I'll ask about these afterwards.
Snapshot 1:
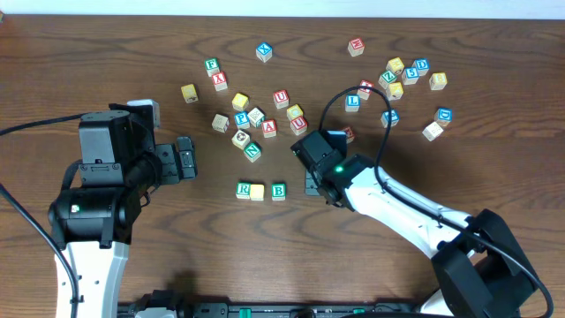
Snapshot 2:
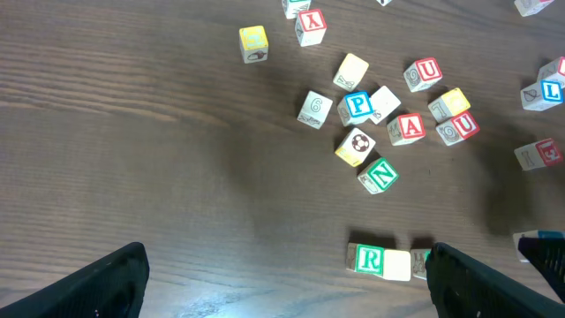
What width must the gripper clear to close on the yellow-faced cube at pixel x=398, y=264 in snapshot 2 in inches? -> ~1.2 in.
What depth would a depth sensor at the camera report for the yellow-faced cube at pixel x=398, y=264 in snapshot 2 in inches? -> ~11.9 in.
